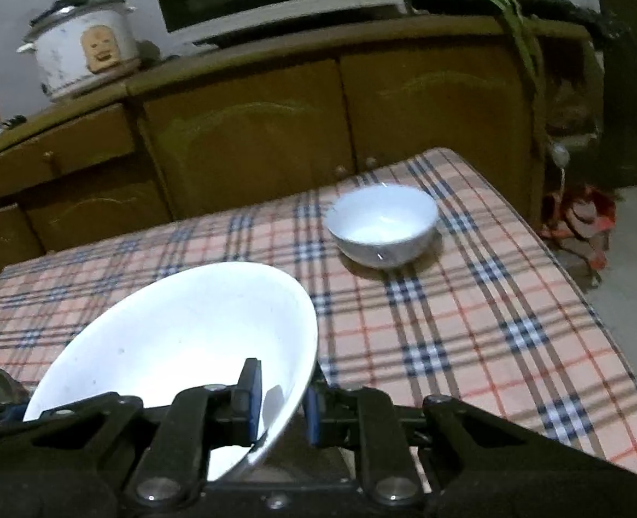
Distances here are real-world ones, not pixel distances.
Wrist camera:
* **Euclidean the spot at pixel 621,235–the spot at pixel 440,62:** 99.7 centimeters
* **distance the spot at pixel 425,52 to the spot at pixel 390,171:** 22.7 centimeters
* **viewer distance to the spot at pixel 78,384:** 16.9 centimeters
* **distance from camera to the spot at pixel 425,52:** 63.5 centimeters
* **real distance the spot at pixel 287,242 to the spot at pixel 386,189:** 14.9 centimeters
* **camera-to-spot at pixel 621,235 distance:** 112.2 centimeters
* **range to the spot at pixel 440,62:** 64.4 centimeters
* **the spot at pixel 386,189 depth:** 50.2 centimeters
